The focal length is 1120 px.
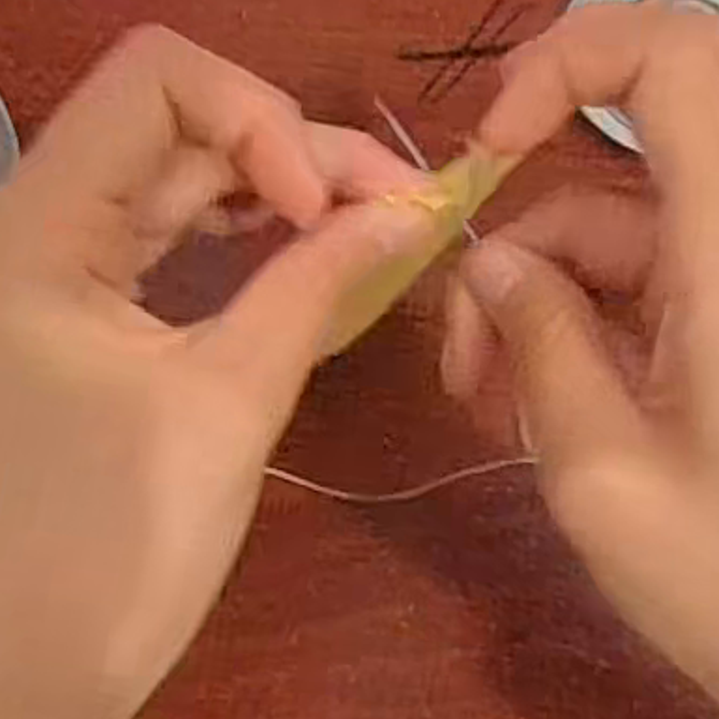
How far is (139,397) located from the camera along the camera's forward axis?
18.7 centimetres

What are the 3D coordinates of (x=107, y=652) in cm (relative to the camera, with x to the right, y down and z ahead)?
(-4.1, 4.8, 19.4)

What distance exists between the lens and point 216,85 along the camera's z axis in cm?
19.0

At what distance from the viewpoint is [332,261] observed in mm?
207

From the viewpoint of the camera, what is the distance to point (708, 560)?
17.8cm

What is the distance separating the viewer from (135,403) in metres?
0.187

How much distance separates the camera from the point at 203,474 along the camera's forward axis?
0.636ft

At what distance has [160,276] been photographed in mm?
242

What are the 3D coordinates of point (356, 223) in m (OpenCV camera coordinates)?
(0.000, -0.026, 0.208)

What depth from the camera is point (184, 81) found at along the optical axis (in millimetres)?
187

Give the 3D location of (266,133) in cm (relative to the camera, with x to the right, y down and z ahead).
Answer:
(-1.6, -4.0, 19.7)

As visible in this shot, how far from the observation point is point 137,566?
0.191 m
